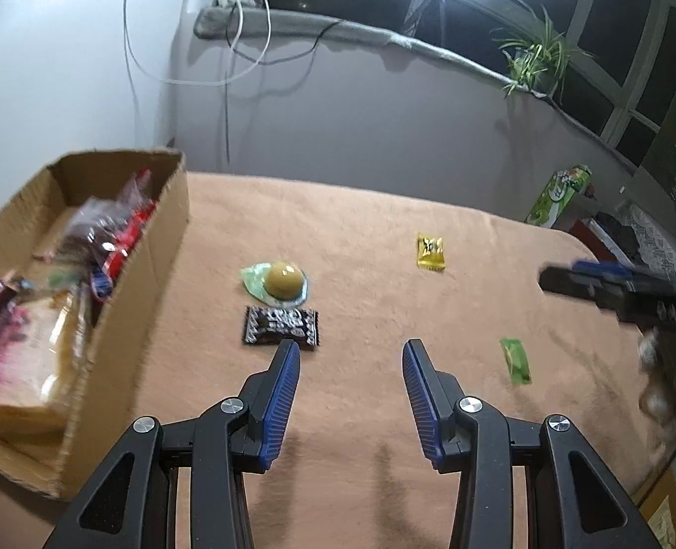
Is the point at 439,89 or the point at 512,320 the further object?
the point at 439,89

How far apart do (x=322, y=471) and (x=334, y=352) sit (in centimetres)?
8.0

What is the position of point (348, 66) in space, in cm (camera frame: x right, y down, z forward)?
(1.9, -44.9, 54.8)

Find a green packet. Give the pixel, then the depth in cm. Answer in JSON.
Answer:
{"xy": [515, 361], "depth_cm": 21.8}

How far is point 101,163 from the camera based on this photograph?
206mm

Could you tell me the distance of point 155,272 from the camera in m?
0.178

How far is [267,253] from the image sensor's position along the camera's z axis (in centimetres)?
24.7

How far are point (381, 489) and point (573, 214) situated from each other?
984mm

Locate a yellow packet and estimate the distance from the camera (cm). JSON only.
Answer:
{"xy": [429, 251], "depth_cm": 28.3}

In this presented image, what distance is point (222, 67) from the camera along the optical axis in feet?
1.700

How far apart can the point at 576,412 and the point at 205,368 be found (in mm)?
303

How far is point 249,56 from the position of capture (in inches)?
20.03

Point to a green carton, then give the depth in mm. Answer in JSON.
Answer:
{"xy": [558, 198], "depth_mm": 747}

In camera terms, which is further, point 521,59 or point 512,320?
point 521,59

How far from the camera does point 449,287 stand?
0.267 metres

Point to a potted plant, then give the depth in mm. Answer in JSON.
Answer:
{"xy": [535, 55], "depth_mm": 475}

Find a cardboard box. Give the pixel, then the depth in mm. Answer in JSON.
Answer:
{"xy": [160, 257], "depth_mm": 185}

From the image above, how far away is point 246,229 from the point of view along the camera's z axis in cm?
26.0

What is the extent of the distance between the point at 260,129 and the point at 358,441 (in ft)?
2.233

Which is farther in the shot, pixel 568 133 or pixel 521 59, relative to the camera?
pixel 568 133

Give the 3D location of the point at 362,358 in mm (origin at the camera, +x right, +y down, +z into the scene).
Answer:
(16, 57, 199)

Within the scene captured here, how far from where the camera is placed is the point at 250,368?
176 mm

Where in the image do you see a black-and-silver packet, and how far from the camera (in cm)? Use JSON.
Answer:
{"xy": [281, 327], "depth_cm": 19.4}
